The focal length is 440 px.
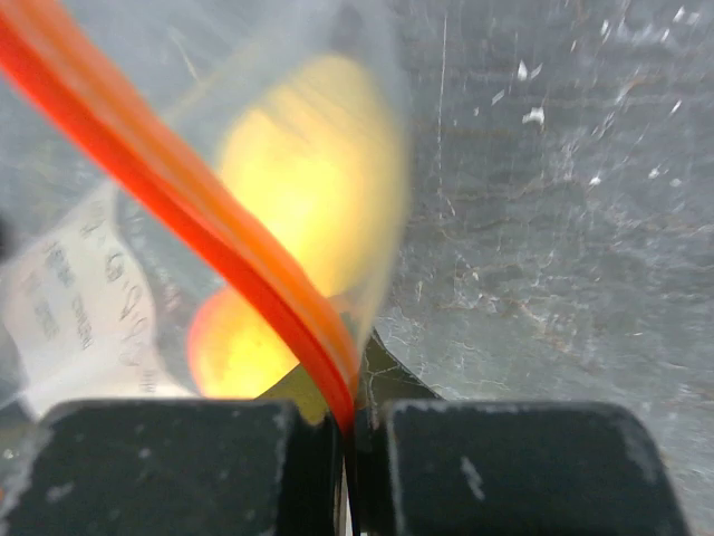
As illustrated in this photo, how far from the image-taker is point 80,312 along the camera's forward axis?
309mm

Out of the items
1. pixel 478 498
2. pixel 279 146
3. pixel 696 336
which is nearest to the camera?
pixel 478 498

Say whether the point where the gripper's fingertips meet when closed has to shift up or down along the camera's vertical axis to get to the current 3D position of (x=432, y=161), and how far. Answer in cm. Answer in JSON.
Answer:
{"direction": "up", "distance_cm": 7.9}

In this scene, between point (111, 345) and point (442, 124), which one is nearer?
point (442, 124)

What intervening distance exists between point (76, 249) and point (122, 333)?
0.246ft

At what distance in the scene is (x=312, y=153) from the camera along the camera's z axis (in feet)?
0.893

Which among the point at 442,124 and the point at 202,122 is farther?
the point at 202,122

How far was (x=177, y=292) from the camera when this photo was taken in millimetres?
297

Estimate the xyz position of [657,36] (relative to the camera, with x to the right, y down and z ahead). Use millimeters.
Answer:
(147, -113, 210)

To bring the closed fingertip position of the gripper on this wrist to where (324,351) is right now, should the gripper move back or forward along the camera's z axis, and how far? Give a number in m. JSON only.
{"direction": "back", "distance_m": 0.043}

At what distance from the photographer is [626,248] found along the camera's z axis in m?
0.221

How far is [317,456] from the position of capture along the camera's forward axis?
48 millimetres

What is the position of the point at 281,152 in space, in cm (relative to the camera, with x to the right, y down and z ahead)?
(-4.8, -7.5, 27.9)

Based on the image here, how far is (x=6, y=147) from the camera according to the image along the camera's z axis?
36.9 centimetres

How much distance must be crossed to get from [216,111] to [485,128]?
0.586 ft

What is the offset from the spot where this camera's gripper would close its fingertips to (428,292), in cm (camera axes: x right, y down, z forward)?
(4.4, -0.4, 10.8)

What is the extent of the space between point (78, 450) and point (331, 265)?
0.778 feet

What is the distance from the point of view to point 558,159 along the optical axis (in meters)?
0.229

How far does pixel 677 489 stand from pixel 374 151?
0.243 m

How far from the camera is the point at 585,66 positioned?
22.1 centimetres

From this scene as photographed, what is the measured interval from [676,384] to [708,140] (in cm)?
12.1

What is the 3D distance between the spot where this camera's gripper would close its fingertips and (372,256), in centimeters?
12.1

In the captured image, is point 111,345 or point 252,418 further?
point 111,345

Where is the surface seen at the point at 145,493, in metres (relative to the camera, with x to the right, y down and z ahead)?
(-0.015, 0.015, 0.030)

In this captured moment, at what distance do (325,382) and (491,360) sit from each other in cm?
18.3

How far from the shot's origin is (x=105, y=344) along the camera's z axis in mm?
306

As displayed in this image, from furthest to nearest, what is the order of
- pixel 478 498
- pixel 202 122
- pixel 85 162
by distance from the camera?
pixel 85 162 > pixel 202 122 > pixel 478 498
